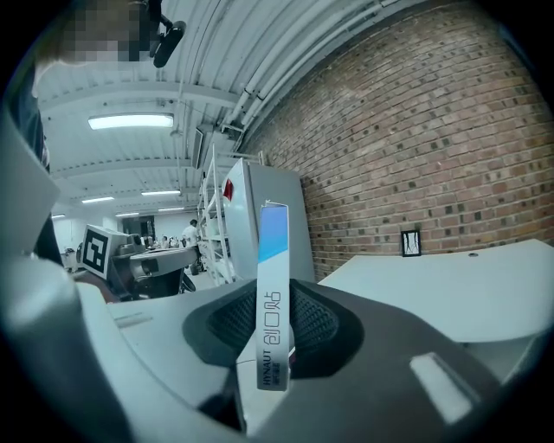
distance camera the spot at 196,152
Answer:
I'd say 83.0 inches.
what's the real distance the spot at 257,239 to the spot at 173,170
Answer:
Just about 141.7 inches.
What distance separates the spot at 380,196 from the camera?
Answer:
Approximately 27.0 inches.
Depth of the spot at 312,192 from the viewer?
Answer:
Its depth is about 43.7 inches.
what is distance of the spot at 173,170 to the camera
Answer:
Looks like 111.2 inches.
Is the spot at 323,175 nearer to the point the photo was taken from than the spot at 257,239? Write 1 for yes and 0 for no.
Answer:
0
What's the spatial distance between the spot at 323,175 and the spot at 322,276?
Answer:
~35.1 inches
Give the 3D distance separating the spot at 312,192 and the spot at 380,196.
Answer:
approx 21.5 inches
